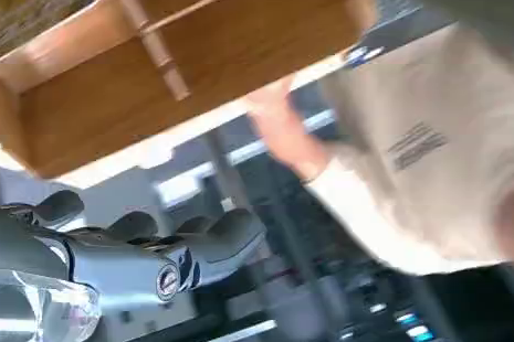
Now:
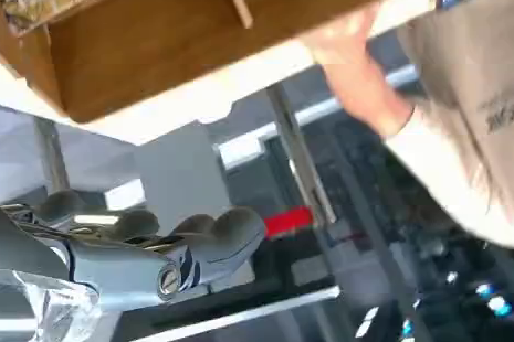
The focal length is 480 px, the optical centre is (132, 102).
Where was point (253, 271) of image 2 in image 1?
[196, 308]
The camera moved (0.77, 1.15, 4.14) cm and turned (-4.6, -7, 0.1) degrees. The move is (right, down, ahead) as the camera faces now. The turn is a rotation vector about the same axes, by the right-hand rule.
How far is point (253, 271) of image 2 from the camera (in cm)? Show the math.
Match in image 1: (196, 308)
Lens distortion: small
Corrected for the turn = (196, 308) rotated by (4.6, 7, -0.1) degrees = (254, 268)
Parallax in y = 268 - 271 = -3 px, too small to triangulate
Estimated depth ≈ 103.9 cm
